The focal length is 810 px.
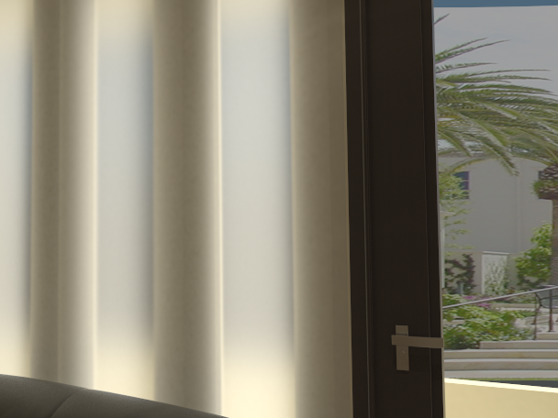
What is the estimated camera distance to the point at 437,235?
243cm

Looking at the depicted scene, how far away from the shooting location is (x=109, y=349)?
9.45ft

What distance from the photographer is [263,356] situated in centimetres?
261

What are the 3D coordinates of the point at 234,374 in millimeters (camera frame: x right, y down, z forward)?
(-145, 533, 2660)

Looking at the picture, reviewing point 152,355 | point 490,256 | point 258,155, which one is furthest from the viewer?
point 152,355

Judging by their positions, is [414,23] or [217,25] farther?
[217,25]

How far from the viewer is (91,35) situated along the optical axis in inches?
116

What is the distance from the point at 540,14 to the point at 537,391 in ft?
3.46

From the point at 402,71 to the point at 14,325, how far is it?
174cm

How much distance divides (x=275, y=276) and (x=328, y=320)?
22cm

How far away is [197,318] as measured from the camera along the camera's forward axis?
272 centimetres

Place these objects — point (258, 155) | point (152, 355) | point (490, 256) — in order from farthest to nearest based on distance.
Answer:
point (152, 355), point (258, 155), point (490, 256)

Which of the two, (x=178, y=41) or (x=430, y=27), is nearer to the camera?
(x=430, y=27)

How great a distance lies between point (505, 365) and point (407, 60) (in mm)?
926

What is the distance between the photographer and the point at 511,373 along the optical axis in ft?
7.74

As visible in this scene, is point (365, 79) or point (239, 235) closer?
point (365, 79)

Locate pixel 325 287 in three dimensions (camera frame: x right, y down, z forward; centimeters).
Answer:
(14, 24, 252)

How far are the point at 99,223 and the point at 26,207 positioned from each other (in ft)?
1.18

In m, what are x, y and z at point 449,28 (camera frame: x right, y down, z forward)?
(0.51, -0.54, 2.44)

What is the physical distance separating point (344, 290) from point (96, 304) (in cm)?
95

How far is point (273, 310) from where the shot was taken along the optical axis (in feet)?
8.53

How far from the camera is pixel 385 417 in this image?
2.48 m

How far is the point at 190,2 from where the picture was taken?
2.75 metres
